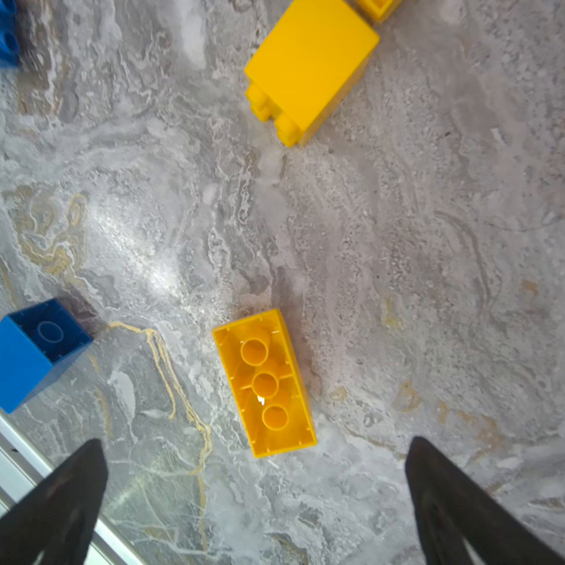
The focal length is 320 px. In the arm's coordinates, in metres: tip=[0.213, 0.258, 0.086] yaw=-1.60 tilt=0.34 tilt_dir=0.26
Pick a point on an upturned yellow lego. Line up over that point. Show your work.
Upturned yellow lego: pixel (263, 386)
Where the gripper would land: (264, 374)
Offset right in the picture ≈ 0.000 m
Offset up in the picture ≈ -0.006 m
Picture right, in the arm's axes = (cos(yaw), sin(yaw)) = (cos(-1.60), sin(-1.60)) = (-0.029, -1.000)
Picture up, in the arm's axes = (-sin(yaw), cos(yaw)) = (1.000, -0.029)
Move = offset right × picture right + offset up × picture up = 0.000 × (-0.029, -1.000) + (-0.006) × (1.000, -0.029) = (-0.006, 0.000) m
New position = tip + move = (0.213, 0.258) + (-0.006, 0.000) = (0.207, 0.258) m
Distance to move = √((-0.006)² + 0.000²) = 0.006 m
Lined up before moving (within 0.02 m)? 0.006 < 0.02, so yes
